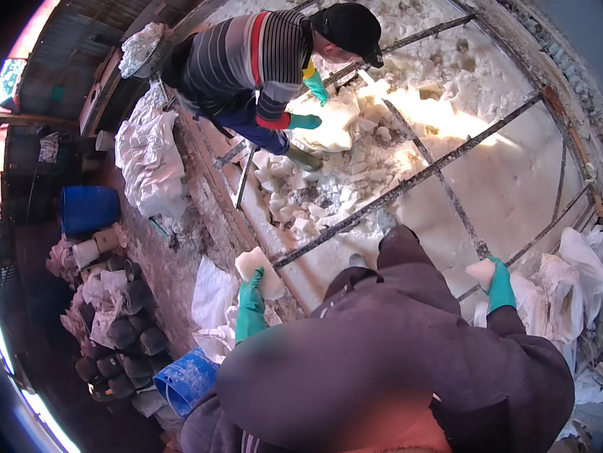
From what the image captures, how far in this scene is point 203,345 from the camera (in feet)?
4.669

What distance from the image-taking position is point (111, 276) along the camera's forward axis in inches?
78.07

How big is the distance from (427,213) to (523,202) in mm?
712

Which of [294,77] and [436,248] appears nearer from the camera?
[294,77]

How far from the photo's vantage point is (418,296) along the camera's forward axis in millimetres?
339

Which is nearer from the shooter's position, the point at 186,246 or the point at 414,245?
the point at 414,245

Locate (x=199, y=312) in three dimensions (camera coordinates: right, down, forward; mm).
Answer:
(-1034, 853, 2058)

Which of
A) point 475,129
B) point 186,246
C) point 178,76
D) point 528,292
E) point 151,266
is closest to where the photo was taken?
point 178,76

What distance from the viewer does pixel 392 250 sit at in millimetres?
674

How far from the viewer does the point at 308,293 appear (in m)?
1.482

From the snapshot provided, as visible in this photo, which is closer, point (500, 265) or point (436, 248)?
point (500, 265)

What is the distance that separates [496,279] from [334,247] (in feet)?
3.323

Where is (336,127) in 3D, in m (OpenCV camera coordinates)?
(0.189, -0.552, 1.206)

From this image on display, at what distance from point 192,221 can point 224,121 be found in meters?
1.361

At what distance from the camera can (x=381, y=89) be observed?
46.94 inches

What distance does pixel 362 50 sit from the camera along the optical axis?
21.35 inches

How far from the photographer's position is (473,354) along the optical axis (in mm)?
150

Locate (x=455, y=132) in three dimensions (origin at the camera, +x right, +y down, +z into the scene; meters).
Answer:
(0.916, -0.569, 1.090)

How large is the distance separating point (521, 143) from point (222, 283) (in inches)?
99.30

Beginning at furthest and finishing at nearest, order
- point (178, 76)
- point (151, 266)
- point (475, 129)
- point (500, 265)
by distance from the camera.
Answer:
point (151, 266) → point (475, 129) → point (178, 76) → point (500, 265)

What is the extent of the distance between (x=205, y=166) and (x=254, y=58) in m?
1.194

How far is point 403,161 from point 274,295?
108.7cm

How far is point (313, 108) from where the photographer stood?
1.177 m
